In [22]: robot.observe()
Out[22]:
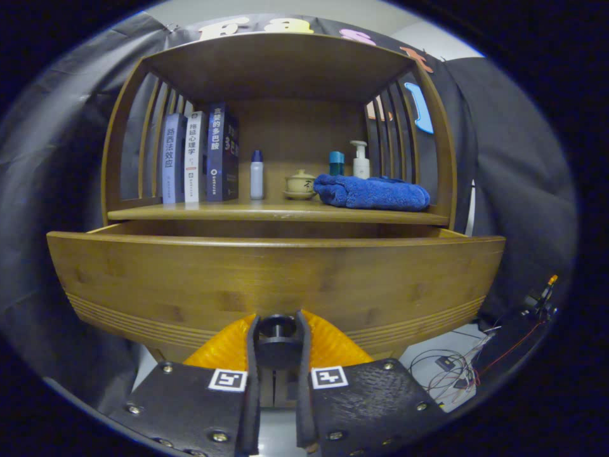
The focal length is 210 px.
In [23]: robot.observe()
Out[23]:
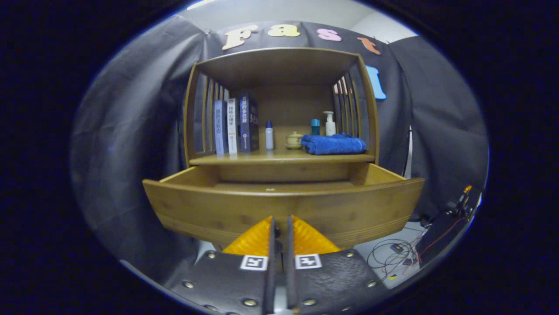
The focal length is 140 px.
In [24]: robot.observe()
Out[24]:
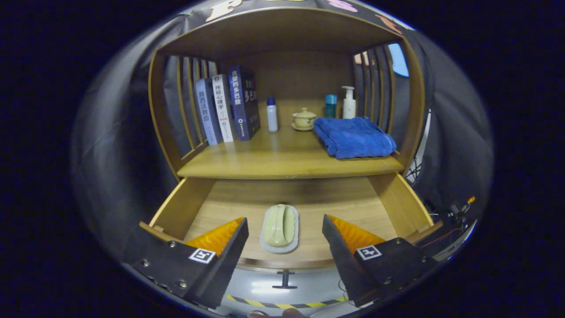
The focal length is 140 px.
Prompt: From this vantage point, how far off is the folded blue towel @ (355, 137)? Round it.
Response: Roughly 28cm.

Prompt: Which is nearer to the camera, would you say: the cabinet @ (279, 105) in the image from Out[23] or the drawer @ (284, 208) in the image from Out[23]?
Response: That's the drawer.

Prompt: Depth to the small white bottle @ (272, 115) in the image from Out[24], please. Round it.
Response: It's 44cm away.

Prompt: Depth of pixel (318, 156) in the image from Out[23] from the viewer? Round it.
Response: Its depth is about 37cm.

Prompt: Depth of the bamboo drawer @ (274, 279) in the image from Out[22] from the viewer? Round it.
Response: I'd say 13cm.

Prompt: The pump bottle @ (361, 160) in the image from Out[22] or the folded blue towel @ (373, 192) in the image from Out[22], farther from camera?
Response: Looks like the pump bottle.

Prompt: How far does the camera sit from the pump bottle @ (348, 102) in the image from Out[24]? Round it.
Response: That's 41cm.

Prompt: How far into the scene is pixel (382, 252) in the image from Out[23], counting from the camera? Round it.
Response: Depth: 37cm.

